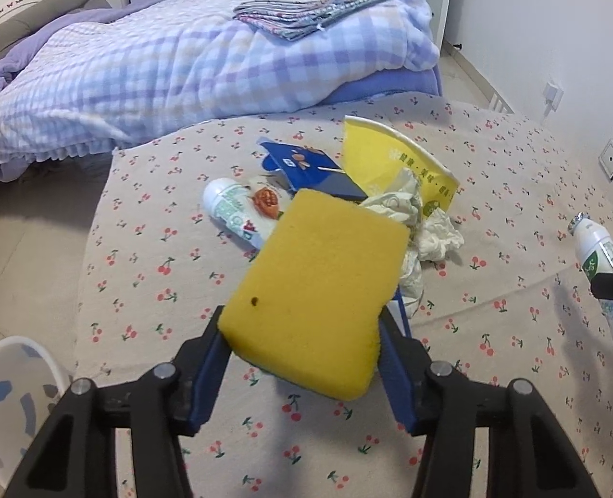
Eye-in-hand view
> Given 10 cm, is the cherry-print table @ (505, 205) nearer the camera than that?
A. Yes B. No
B
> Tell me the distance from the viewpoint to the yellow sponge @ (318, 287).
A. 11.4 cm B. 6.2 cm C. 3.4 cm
A
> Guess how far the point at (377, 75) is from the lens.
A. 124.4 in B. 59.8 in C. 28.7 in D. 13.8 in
D
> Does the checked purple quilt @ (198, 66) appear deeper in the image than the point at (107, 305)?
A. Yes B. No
A
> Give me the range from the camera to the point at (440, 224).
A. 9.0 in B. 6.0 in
A
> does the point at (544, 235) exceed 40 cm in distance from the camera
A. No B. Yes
A
